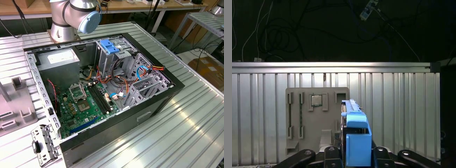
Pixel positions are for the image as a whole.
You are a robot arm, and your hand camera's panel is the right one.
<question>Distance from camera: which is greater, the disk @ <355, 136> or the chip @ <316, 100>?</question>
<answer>the chip</answer>
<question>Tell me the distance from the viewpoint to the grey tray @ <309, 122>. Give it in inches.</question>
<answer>18.0 in</answer>
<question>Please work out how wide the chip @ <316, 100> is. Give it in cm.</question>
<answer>3.4 cm</answer>
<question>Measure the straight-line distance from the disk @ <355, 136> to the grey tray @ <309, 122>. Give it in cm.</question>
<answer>38.2 cm</answer>
